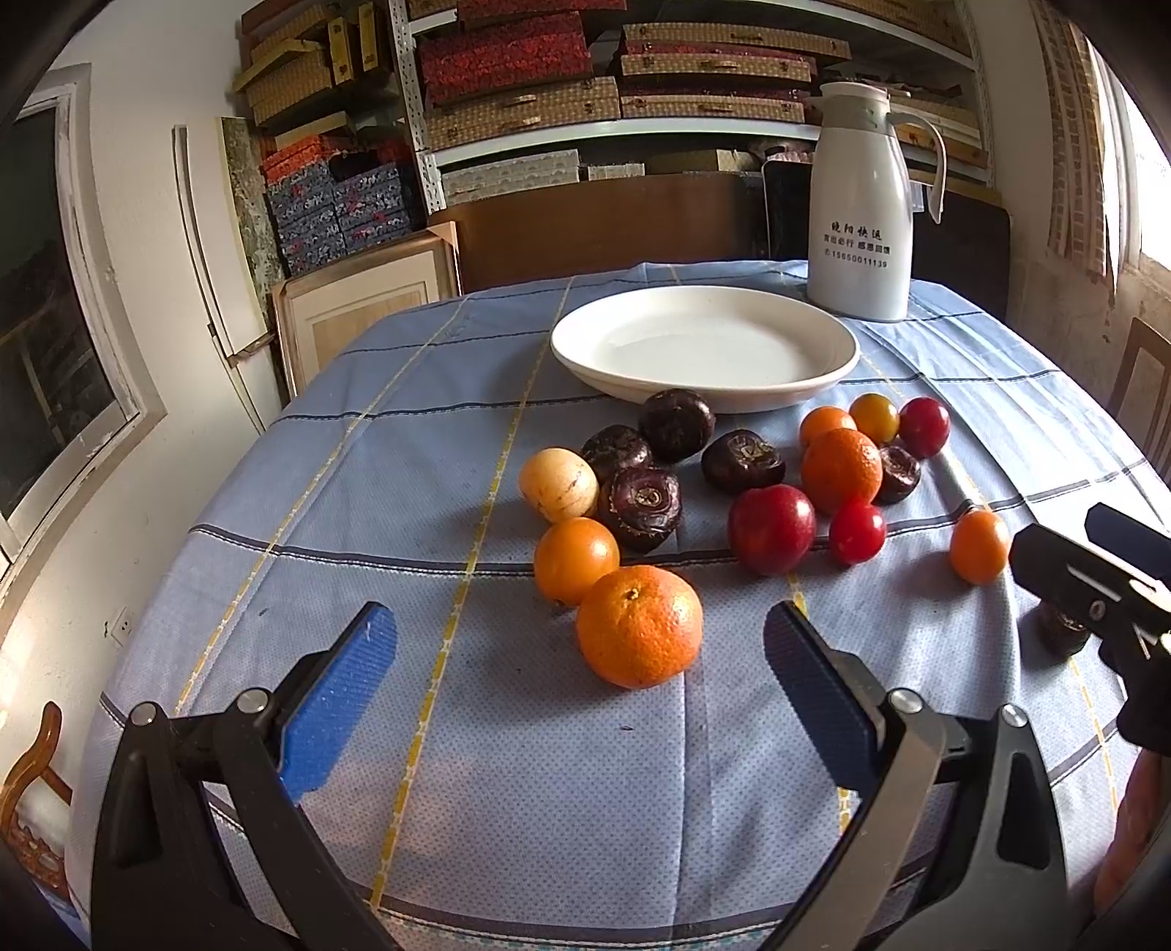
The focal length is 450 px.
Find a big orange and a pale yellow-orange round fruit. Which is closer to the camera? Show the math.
Big orange: at (640, 622), depth ≈ 14.4 cm
Pale yellow-orange round fruit: at (558, 483), depth ≈ 21.6 cm
Depths: 14.4 < 21.6
Answer: big orange
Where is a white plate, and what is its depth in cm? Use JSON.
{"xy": [754, 351], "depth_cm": 36.5}
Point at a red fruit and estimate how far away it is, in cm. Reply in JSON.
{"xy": [770, 523], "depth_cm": 17.8}
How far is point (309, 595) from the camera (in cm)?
21.9
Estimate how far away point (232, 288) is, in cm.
99.3
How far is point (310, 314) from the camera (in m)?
1.152
